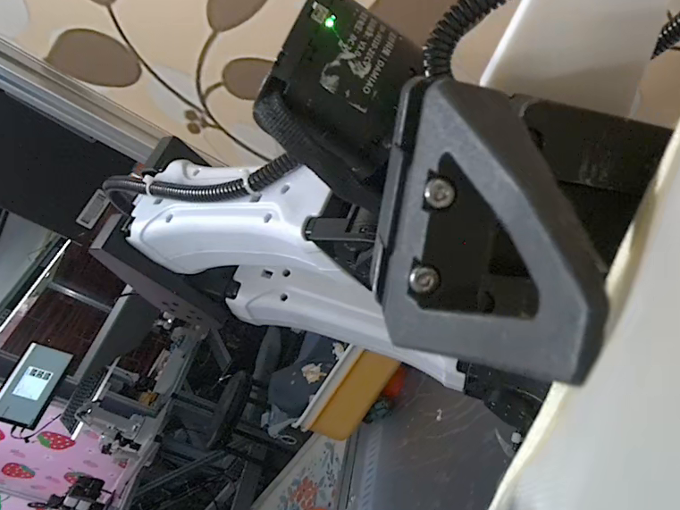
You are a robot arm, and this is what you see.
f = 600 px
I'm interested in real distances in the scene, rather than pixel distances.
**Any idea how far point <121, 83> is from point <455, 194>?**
Taking depth into account, point <121, 83> and point <455, 194> are 28.8 inches apart.

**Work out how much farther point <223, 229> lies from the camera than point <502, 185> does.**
From the viewpoint, point <223, 229> is farther than point <502, 185> by approximately 9.7 inches.

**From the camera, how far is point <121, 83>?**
From the look of it, point <121, 83> is 31.8 inches from the camera.

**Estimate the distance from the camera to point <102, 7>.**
Along the camera's viewing axis, point <102, 7> is 29.4 inches out.

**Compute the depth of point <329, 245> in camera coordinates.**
From where the picture was taken, point <329, 245> is about 12.4 inches away.

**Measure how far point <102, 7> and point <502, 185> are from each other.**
In the real scene, point <102, 7> and point <502, 185> are separated by 28.3 inches, point to point.

